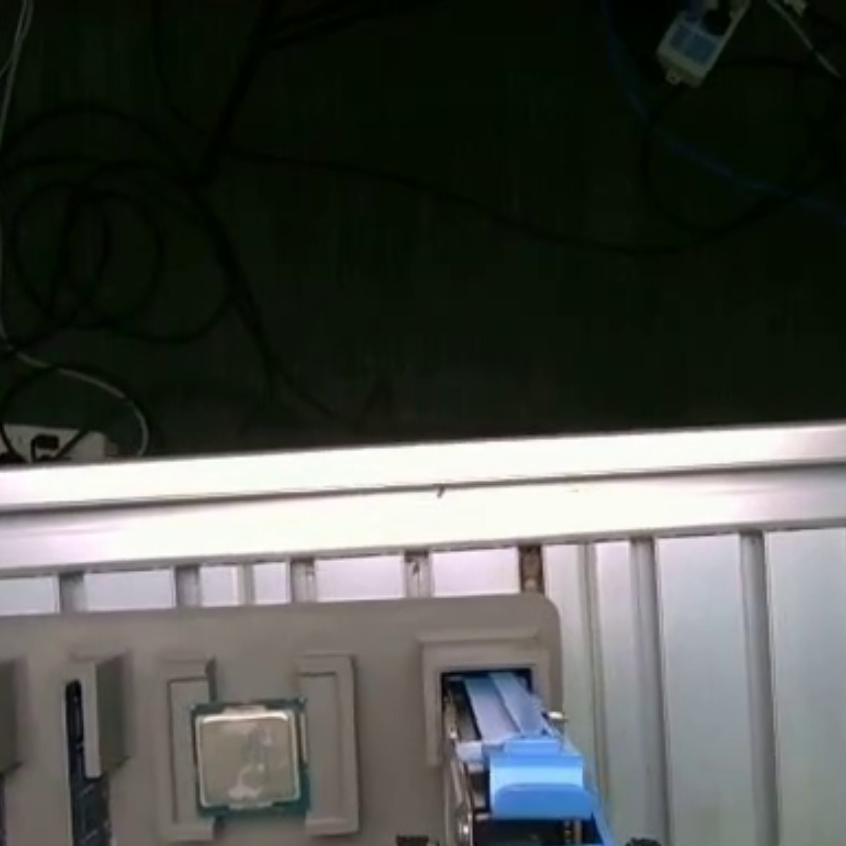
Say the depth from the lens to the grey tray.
11.6 inches
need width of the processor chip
1.4 inches
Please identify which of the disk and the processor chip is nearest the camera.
The disk
